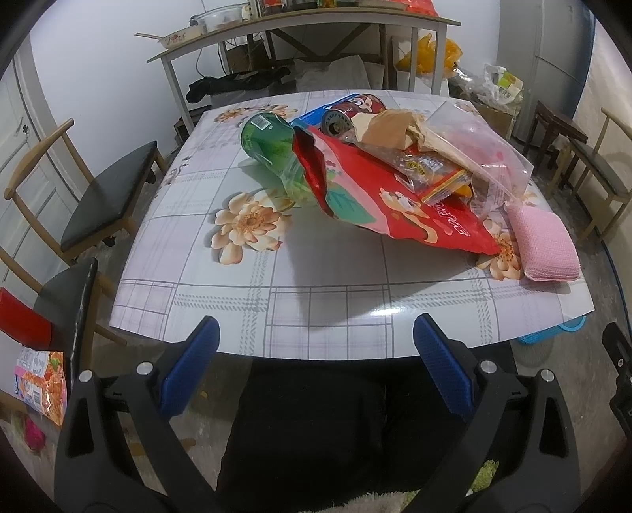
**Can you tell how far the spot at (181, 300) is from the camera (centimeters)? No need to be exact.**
20

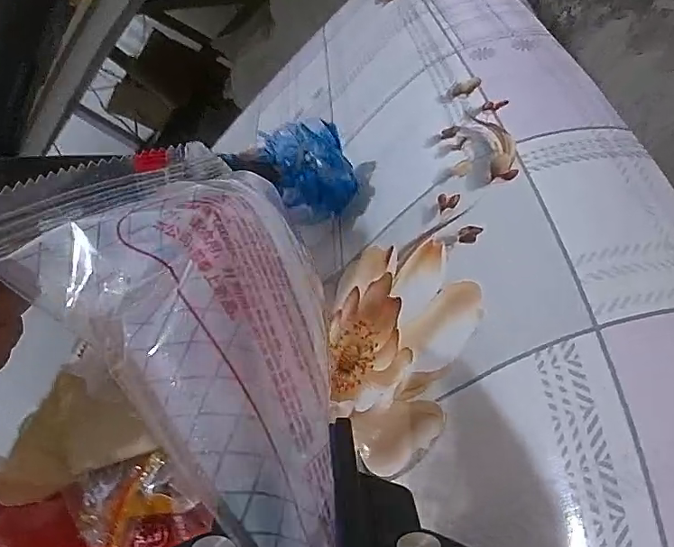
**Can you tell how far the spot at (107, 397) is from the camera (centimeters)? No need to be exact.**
26

